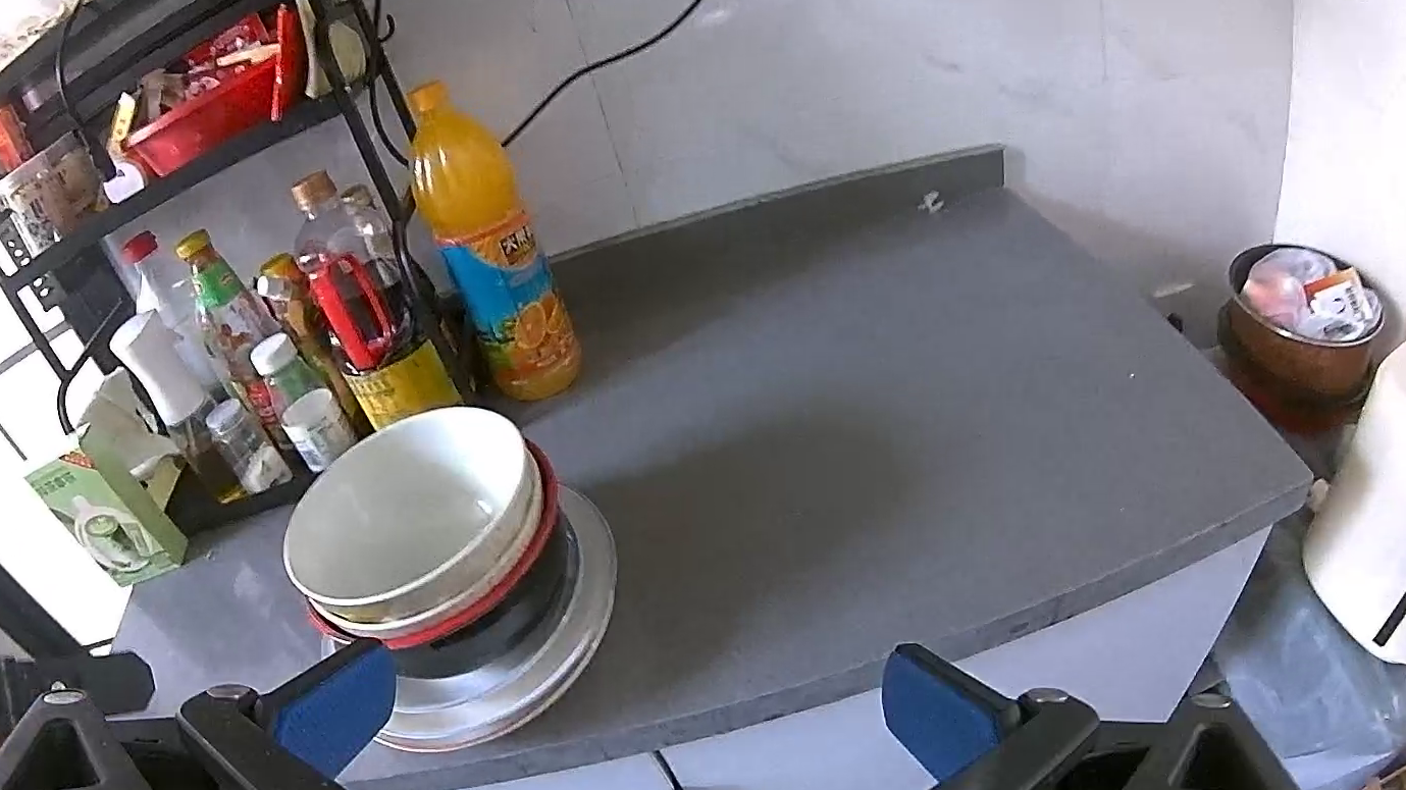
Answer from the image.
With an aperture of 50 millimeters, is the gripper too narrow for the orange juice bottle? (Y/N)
Y.
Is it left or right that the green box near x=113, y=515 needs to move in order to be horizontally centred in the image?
right
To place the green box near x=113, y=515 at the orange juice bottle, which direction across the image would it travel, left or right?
right
